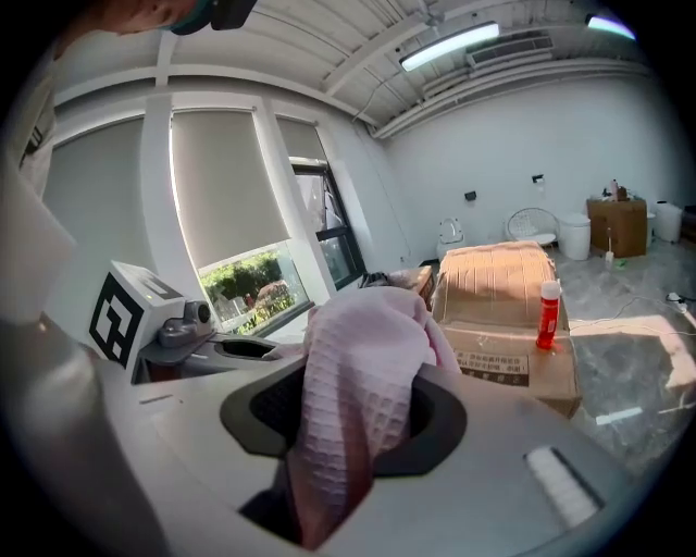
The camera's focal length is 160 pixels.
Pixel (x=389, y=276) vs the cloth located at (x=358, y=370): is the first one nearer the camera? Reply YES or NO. NO
